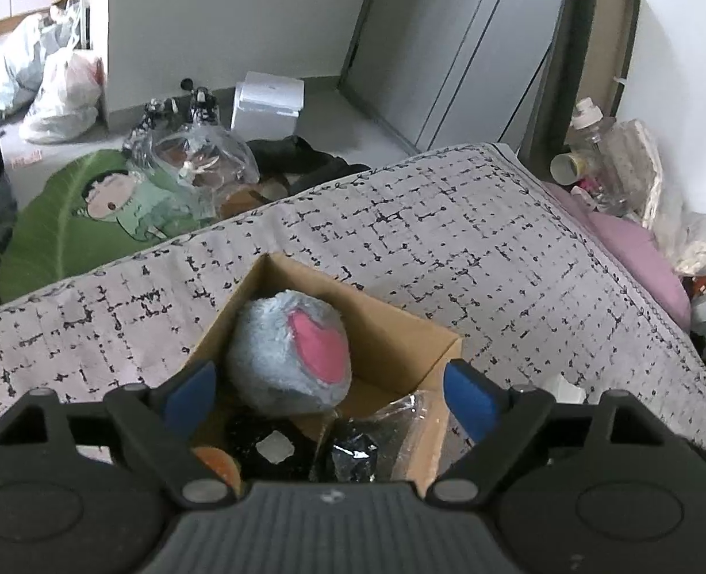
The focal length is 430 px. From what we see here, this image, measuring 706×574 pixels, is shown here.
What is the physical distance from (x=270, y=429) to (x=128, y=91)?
3.906 feet

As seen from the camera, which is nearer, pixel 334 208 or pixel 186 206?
pixel 334 208

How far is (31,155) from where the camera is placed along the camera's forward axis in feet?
3.079

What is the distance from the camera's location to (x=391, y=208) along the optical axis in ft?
1.589

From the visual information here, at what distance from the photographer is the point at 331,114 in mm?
1460

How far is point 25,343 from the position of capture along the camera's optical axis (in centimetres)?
26.7

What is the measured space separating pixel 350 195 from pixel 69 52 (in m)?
1.017

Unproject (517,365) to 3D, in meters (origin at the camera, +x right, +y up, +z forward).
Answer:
(0.167, -0.080, 0.409)

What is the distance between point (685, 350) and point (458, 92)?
3.380ft

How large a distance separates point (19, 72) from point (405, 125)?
1326 mm

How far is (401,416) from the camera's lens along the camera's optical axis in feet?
0.907

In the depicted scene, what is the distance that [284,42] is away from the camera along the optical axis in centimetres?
126.7

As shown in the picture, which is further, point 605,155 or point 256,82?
point 256,82

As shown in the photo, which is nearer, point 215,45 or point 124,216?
point 124,216

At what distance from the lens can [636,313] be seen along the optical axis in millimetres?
505

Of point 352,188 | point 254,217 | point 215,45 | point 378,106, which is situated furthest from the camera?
point 378,106

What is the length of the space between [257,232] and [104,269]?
0.152m

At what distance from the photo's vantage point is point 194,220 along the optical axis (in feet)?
3.178

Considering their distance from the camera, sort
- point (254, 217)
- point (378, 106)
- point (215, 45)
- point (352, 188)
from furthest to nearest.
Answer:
point (378, 106), point (215, 45), point (352, 188), point (254, 217)

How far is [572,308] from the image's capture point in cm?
47.4

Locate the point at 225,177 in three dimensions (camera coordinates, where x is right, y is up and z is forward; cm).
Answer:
(-32.9, 28.4, 105.2)

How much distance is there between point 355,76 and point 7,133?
1.275 metres

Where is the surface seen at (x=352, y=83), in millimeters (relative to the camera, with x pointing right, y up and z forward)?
(5, 789, 1542)
